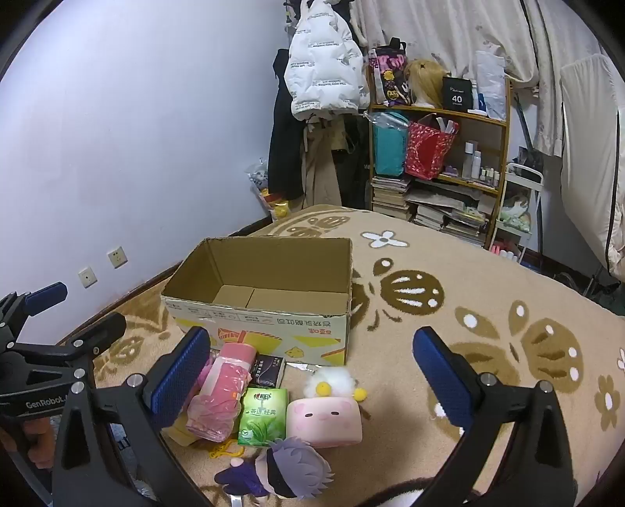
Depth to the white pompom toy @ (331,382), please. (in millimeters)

231

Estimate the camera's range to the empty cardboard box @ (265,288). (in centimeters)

42.0

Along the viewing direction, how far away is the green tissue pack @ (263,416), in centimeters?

21.6

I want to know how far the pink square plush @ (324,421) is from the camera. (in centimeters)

19.2

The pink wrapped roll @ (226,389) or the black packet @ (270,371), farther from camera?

black packet

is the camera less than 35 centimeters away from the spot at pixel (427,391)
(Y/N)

Y.

